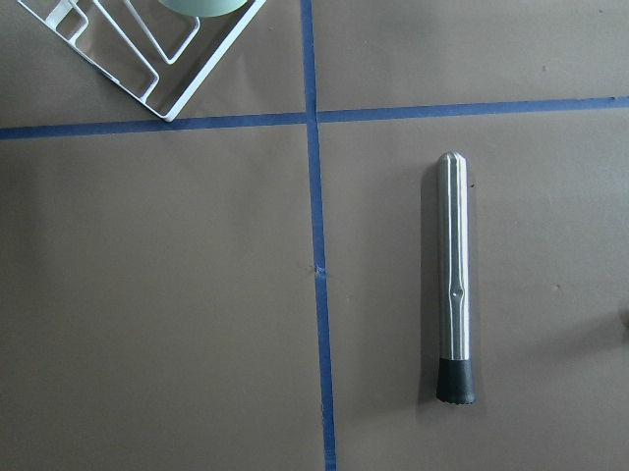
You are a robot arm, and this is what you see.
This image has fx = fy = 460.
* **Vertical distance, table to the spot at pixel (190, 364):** 0.0 cm
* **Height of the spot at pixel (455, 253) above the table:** 1.7 cm
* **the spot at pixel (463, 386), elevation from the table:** 2.2 cm
